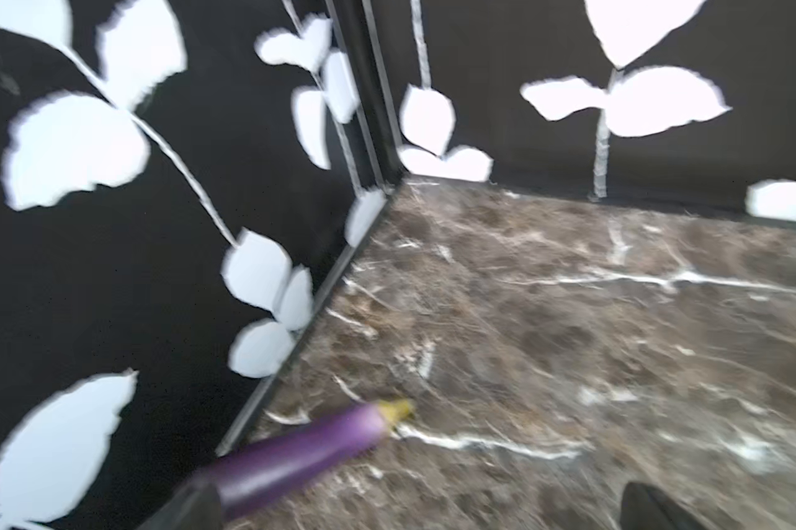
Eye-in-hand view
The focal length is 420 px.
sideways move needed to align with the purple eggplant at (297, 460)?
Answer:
The lateral offset of the purple eggplant at (297, 460) from the gripper fingertips is 97 mm left.
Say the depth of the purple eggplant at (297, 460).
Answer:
Relative to the camera, the purple eggplant at (297, 460) sits at a depth of 335 mm.
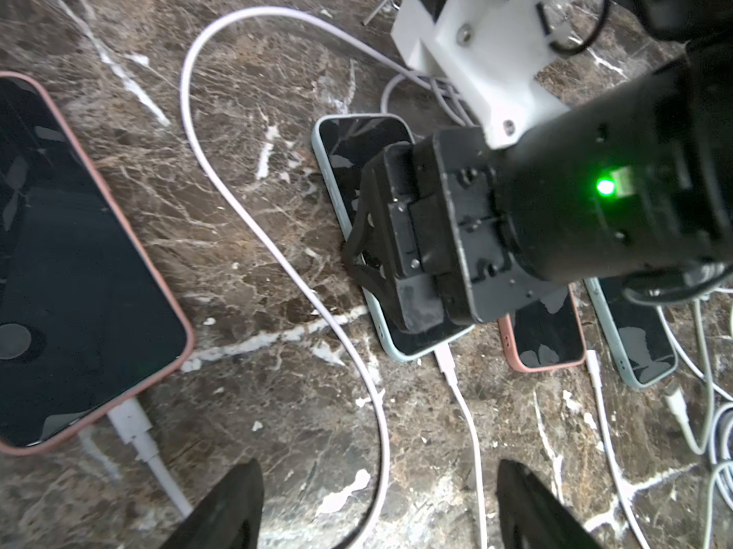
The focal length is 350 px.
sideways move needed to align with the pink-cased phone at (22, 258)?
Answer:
The lateral offset of the pink-cased phone at (22, 258) from the gripper fingertips is 148 mm left.
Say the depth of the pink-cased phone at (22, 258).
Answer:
Relative to the camera, the pink-cased phone at (22, 258) sits at a depth of 145 mm.
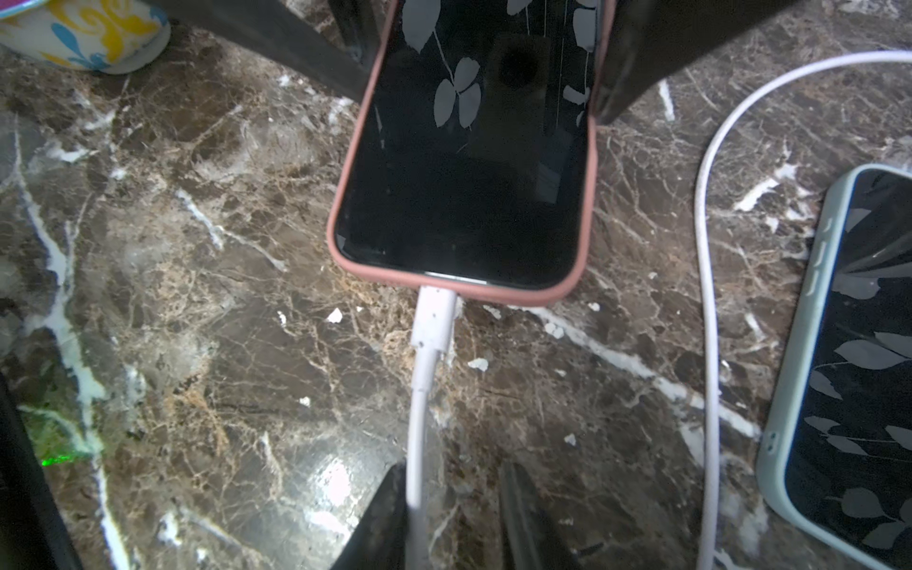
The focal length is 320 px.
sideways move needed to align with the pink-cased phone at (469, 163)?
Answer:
The lateral offset of the pink-cased phone at (469, 163) from the gripper fingertips is 4 mm right.
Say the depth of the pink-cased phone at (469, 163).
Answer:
Relative to the camera, the pink-cased phone at (469, 163) sits at a depth of 91 mm.
